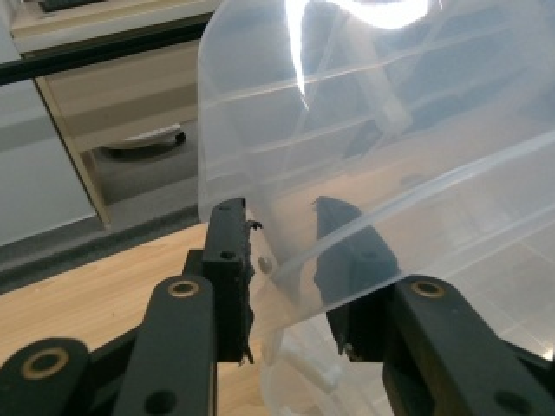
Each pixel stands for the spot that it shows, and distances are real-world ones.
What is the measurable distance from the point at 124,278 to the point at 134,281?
0.048ft

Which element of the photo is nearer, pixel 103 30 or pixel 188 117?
pixel 103 30

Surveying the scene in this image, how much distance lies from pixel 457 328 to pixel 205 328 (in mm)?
41

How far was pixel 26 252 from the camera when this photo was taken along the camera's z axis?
4.329 ft

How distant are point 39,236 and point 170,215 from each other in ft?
1.603

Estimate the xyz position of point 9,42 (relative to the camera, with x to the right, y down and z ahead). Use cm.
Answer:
(-76.3, -47.3, 99.8)

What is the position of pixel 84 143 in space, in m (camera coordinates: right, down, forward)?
(-0.674, -0.227, 1.252)

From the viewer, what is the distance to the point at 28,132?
112.9 centimetres

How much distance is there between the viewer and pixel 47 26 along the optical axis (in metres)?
1.051

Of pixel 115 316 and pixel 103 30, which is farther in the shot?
pixel 103 30

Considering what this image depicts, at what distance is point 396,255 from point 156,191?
1603mm

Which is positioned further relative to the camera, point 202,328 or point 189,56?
point 189,56

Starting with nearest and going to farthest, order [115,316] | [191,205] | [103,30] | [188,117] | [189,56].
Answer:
[115,316], [103,30], [189,56], [188,117], [191,205]

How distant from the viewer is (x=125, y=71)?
3.942ft

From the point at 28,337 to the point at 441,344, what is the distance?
1.375 feet

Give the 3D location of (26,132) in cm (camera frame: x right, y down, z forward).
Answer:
(-79.9, -24.1, 112.6)

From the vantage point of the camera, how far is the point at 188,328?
61 millimetres

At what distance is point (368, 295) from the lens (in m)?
0.082

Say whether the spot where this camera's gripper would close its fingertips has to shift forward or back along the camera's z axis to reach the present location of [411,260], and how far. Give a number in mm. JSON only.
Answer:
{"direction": "back", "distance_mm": 35}

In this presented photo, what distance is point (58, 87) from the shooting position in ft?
3.712

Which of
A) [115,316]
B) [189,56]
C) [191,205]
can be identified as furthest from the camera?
[191,205]

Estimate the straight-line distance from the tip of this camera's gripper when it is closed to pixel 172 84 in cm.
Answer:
131.0

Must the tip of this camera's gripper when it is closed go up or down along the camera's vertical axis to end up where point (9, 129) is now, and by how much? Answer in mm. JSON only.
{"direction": "up", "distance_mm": 254}

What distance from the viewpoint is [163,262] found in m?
0.428

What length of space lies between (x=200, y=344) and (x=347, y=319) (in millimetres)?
37

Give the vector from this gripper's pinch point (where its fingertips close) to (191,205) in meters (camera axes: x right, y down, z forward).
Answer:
(-0.348, -0.018, 1.384)

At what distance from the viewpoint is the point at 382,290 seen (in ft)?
0.266
